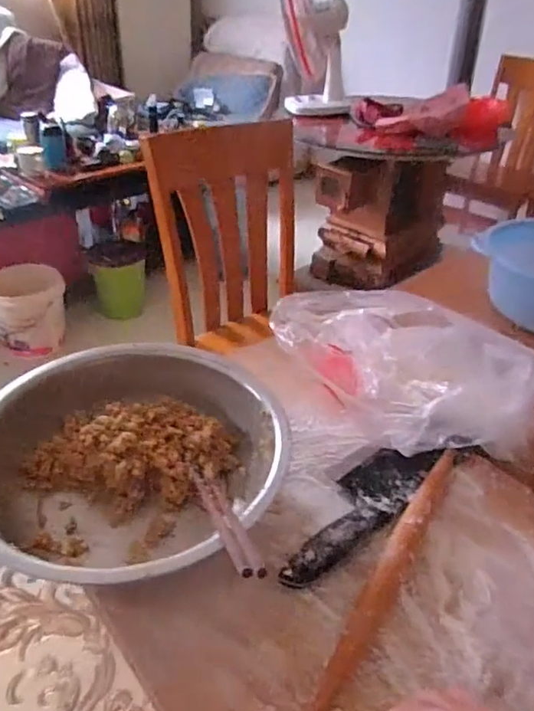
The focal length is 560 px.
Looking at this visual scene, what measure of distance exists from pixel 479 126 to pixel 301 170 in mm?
693

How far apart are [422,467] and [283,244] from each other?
0.987 metres

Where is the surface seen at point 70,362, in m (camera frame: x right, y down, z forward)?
(-0.206, 0.007, 0.577)

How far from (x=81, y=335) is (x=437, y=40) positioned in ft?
6.225

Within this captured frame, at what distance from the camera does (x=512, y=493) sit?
0.561 metres

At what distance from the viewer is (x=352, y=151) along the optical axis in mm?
2160

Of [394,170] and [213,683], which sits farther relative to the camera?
[394,170]

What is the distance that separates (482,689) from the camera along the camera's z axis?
1.337 feet

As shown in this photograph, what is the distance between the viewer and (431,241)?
224.1cm

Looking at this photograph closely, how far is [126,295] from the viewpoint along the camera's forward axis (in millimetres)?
2157

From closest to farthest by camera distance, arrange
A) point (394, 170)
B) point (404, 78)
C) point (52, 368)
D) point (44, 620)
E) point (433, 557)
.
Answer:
1. point (433, 557)
2. point (52, 368)
3. point (44, 620)
4. point (394, 170)
5. point (404, 78)

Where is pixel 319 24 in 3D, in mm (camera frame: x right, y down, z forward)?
(189, -1206, 2029)

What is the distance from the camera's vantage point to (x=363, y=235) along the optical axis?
89.84 inches

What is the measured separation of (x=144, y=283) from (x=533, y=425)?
1.758 m

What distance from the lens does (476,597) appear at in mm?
467

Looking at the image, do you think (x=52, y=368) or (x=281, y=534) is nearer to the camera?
(x=281, y=534)

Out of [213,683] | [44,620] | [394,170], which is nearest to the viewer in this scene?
[213,683]

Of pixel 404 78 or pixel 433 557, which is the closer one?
pixel 433 557

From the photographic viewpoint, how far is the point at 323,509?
20.89 inches

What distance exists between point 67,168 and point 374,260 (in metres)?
1.233

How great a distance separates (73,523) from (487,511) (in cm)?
39.0

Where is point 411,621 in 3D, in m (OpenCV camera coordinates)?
(0.114, 0.211, 0.445)

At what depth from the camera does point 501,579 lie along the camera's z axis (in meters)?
0.482
